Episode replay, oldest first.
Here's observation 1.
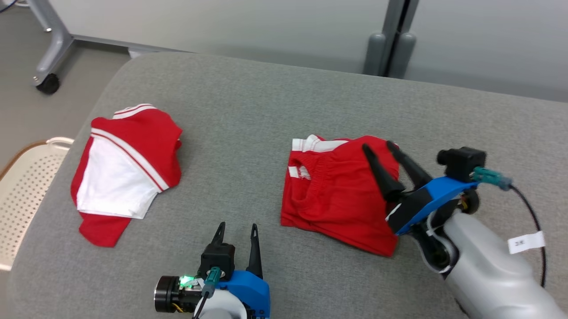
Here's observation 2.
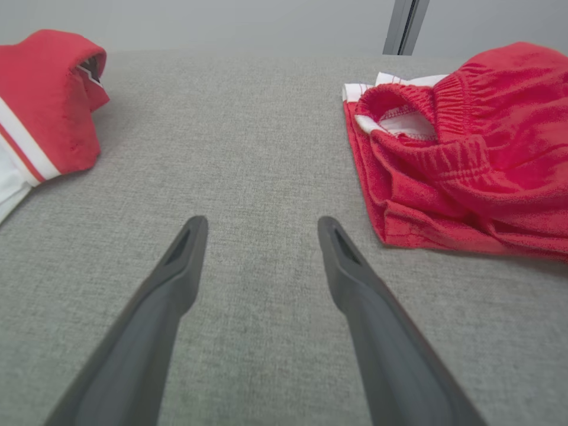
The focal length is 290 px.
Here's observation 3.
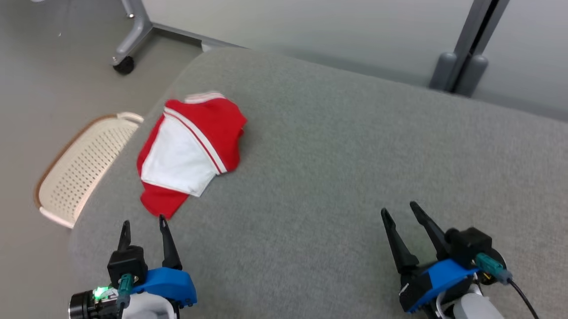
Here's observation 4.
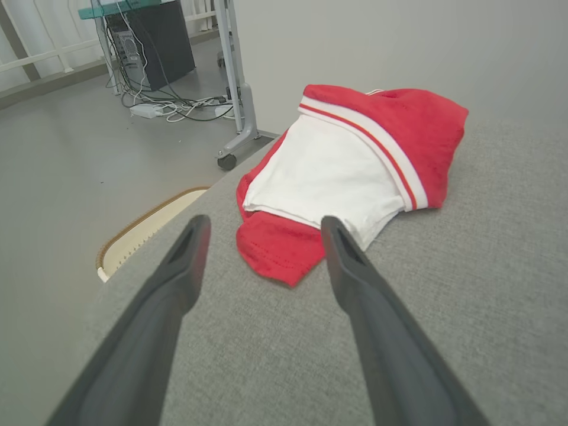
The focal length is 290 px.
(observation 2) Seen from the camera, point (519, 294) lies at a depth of 13.1 cm.
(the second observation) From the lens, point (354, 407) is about 10.8 cm away.
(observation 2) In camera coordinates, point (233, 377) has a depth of 11.4 cm.
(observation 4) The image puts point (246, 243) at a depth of 21.1 cm.
